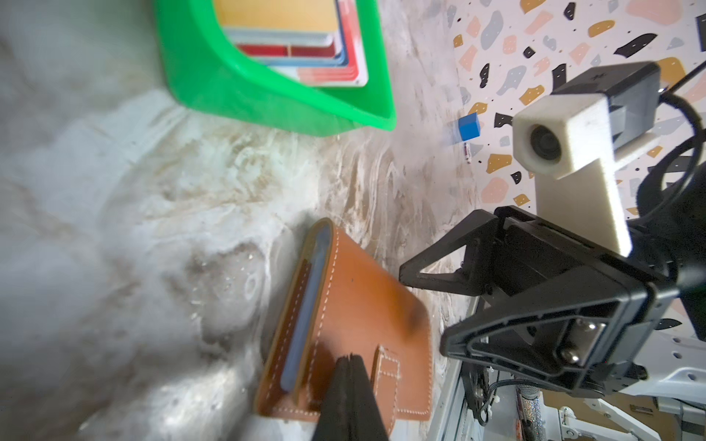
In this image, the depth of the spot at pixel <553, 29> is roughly 47.7 cm.
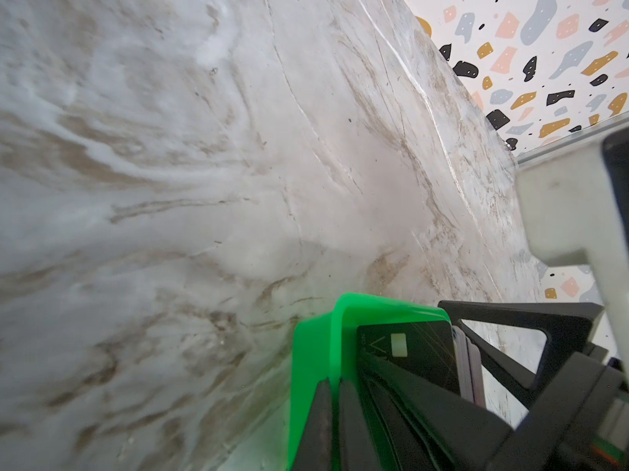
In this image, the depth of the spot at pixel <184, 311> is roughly 10.4 cm.
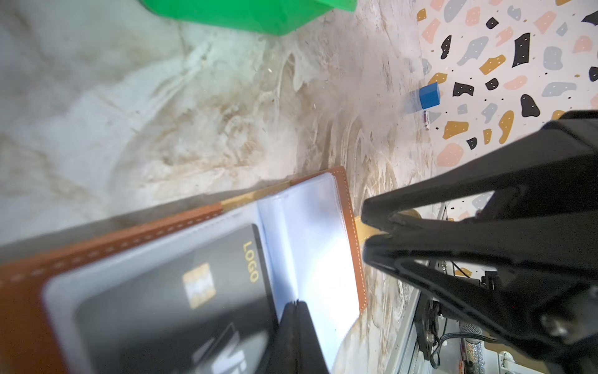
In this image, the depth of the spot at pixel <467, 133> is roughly 52.3 cm.
